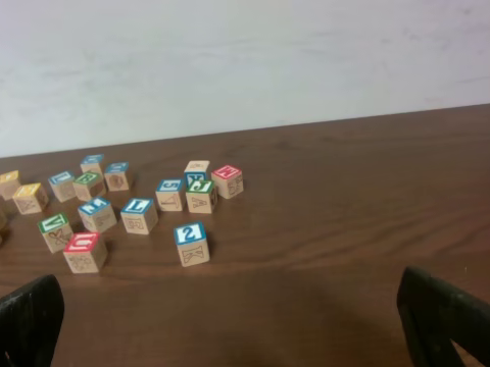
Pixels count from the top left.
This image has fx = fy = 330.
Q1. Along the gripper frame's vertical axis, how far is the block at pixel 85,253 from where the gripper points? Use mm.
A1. down 130

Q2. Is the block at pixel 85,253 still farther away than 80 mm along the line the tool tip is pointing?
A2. Yes.

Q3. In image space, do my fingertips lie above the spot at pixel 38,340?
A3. Yes.

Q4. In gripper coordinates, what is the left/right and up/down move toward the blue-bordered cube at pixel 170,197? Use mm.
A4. left 66; down 116

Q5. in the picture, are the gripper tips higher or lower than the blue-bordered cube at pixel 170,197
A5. Lower.

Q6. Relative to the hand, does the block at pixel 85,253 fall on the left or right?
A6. left

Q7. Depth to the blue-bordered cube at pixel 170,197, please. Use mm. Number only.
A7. 409

